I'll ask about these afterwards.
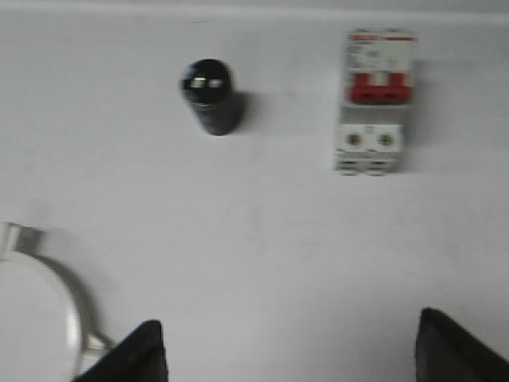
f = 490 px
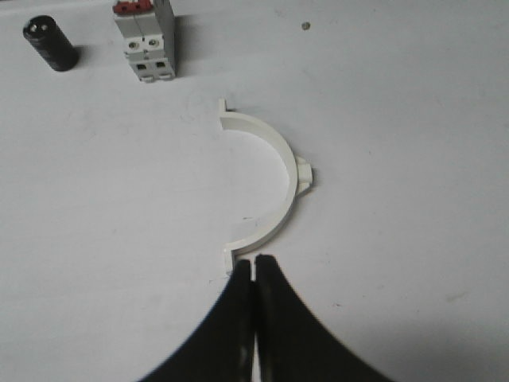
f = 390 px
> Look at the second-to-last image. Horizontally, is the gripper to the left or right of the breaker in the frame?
left
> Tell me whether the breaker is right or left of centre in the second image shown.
left
